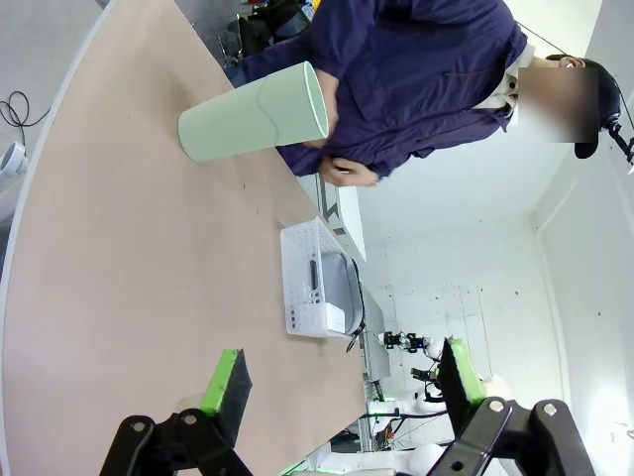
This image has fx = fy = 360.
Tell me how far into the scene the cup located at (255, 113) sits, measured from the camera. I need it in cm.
35.1 centimetres.
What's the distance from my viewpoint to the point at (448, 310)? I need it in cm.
333.0 centimetres.
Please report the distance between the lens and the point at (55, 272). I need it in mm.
202 millimetres.
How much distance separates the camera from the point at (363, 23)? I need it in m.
0.586 metres.
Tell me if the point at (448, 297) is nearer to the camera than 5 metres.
Yes.
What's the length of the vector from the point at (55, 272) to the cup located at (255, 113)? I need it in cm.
24.4 centimetres.
